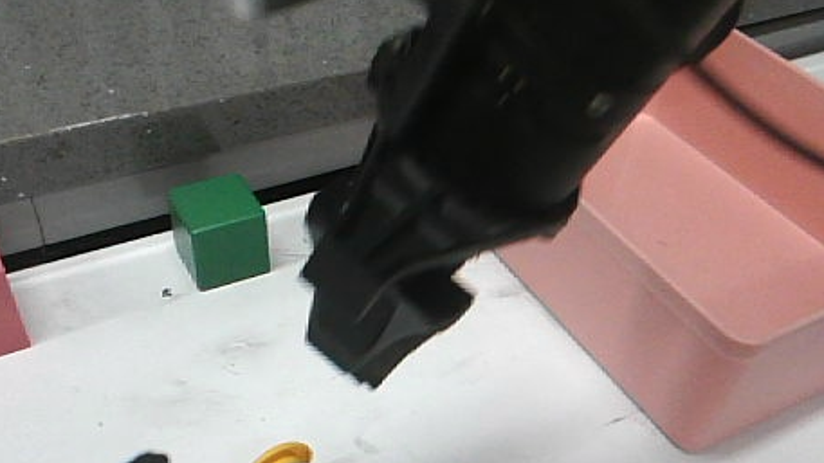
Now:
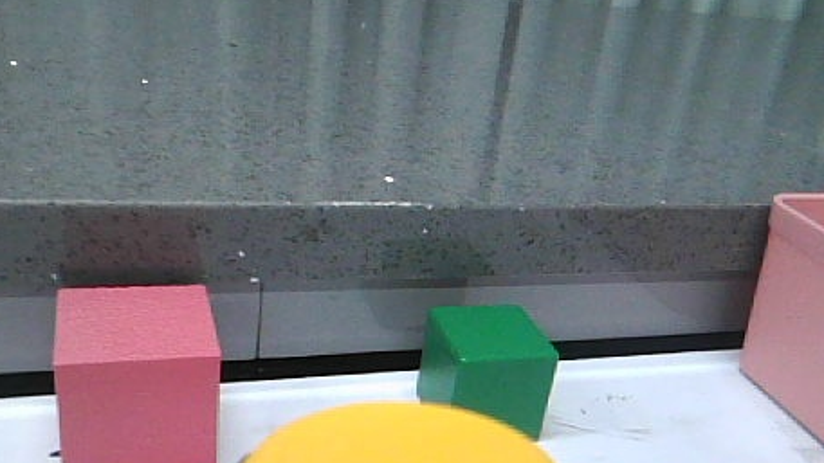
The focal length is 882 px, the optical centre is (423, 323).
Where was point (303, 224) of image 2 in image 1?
[47, 147]
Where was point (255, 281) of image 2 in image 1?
[22, 196]
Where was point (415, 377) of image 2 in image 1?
[173, 237]
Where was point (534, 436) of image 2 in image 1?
[265, 270]
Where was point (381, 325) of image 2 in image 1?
[135, 204]
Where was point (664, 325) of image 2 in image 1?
hidden
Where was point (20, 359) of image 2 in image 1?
out of view
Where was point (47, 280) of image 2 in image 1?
out of view
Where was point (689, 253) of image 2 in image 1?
[366, 102]
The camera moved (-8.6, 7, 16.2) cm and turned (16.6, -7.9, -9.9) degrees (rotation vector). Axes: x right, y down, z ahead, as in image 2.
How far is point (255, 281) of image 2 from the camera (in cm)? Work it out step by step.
Same point in image 1: (22, 196)
Lens distortion: small
Without the rotation = (22, 196) rotated by (-16.6, 7.9, 9.9) degrees = (168, 399)
Shift in y = 399 - 281 = 118 px
Pixels from centre = 399 - 323 = 76 px
Depth = (focal length · move down - pixels from centre · move ahead) / shift = (882 · 7 - 76 · 16.2) / 118 = (6174 - 1231.2) / 118 = 4942.8 / 118 = 41.9 cm
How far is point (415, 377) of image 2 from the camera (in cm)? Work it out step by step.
Same point in image 1: (173, 237)
Lens distortion: small
Without the rotation = (173, 237) rotated by (-16.6, 7.9, 9.9) degrees = (295, 462)
Shift in x = 295 - 415 = -120 px
Pixels from centre = 295 - 423 = -128 px
Depth = (focal length · move right - pixels from centre · move ahead) / shift = (882 · (-8.6) - (-128) · 16.2) / (-120) = (-7585.2 - (-2073.6)) / (-120) = -5511.6 / (-120) = 45.9 cm
